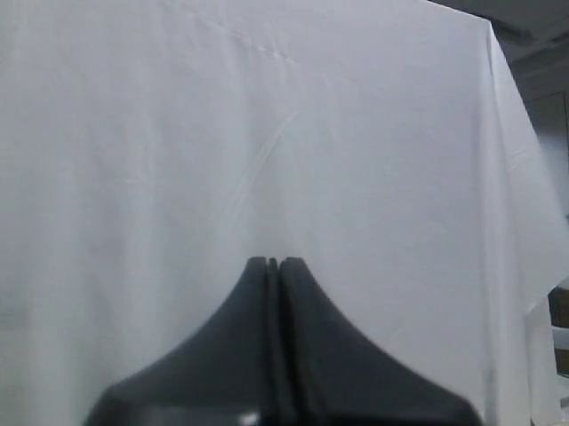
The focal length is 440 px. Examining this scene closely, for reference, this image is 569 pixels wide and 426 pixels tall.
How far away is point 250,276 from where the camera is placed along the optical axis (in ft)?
0.329

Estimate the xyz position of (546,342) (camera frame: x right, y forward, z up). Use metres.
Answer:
(0.610, 1.024, -0.346)

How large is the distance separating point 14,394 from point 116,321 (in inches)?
5.78

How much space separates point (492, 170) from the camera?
92.7 cm

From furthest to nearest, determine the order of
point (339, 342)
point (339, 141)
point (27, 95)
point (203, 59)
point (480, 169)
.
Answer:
1. point (480, 169)
2. point (339, 141)
3. point (203, 59)
4. point (27, 95)
5. point (339, 342)

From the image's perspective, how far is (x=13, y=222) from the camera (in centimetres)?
57.7

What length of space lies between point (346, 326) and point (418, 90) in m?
0.864

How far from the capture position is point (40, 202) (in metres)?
0.593

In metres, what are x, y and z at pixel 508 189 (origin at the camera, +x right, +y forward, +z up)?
(0.480, 0.937, 0.008)

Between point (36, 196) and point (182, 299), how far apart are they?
0.814 feet

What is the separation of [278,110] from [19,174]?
1.294 ft

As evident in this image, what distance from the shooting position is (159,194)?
662 millimetres

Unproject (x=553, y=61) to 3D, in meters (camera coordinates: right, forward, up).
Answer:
(1.913, 3.127, 0.931)

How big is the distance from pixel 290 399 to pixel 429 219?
33.89 inches

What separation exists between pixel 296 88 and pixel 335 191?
0.642 feet

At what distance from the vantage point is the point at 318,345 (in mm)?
73

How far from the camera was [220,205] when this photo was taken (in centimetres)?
69.4

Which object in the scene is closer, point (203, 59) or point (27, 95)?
point (27, 95)

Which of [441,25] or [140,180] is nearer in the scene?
[140,180]

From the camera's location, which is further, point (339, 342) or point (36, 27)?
point (36, 27)

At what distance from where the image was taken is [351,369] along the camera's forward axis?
0.211 feet

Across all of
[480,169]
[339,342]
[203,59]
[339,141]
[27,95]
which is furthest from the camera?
[480,169]

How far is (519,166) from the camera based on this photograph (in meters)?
0.968
